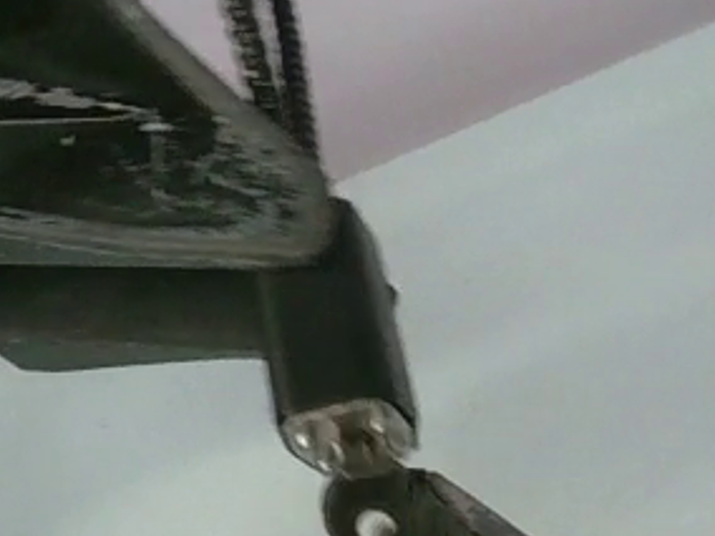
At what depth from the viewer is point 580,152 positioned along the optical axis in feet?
2.215

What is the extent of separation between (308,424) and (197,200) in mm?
34

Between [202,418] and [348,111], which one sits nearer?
[202,418]

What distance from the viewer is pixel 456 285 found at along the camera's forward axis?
60.3 cm

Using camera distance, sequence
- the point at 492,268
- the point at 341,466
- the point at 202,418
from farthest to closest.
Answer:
1. the point at 492,268
2. the point at 202,418
3. the point at 341,466

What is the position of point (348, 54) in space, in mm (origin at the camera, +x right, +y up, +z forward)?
(-9, 141, 744)

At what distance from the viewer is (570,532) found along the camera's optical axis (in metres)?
0.457

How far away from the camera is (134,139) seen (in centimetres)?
15.5

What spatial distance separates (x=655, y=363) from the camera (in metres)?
0.526

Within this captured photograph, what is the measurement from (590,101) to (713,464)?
307mm

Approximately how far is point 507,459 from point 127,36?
369 millimetres

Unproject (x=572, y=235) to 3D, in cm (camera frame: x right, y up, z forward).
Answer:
(11.3, 1.6, 61.5)

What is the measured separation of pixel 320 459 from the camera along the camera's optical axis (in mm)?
144

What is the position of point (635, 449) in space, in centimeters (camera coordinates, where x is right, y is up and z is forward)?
(11.8, -7.9, 48.7)

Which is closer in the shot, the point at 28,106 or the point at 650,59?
the point at 28,106

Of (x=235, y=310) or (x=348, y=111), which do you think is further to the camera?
(x=348, y=111)

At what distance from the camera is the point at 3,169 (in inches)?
6.14

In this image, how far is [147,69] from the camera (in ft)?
0.522

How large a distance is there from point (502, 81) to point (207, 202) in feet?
2.205

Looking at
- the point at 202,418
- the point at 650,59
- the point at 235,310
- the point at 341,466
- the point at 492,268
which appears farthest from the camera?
the point at 650,59

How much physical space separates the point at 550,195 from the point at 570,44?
0.651ft

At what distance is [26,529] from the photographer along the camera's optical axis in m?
0.521

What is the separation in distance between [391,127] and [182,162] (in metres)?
0.638
